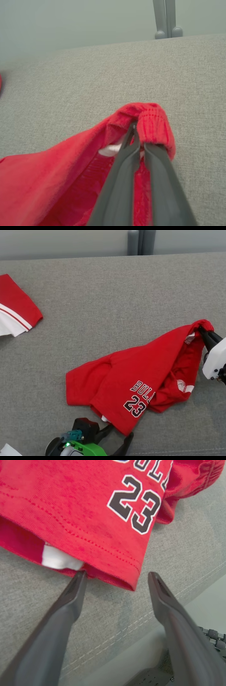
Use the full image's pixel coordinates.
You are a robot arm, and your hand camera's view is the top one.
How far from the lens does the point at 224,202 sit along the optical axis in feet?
0.349

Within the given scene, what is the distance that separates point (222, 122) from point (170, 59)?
0.429ft

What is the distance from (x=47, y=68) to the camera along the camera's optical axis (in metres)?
0.345

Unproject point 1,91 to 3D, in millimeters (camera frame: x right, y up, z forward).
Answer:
(-225, 42, 347)

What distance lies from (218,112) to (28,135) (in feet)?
0.822

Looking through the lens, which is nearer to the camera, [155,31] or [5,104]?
[5,104]

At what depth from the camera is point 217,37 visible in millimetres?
237

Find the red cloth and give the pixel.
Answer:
(13, 185)

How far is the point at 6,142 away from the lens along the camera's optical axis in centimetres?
24.2

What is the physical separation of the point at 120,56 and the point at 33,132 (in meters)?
0.187

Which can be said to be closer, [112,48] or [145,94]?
[145,94]

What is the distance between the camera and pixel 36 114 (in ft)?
0.841

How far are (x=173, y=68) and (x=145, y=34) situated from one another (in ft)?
1.425

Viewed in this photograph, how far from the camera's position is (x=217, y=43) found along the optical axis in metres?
0.228

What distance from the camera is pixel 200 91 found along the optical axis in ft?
0.587

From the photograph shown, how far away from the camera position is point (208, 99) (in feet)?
0.552

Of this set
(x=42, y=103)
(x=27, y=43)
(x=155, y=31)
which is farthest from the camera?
(x=27, y=43)

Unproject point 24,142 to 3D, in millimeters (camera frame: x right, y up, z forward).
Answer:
(-121, -41, 228)
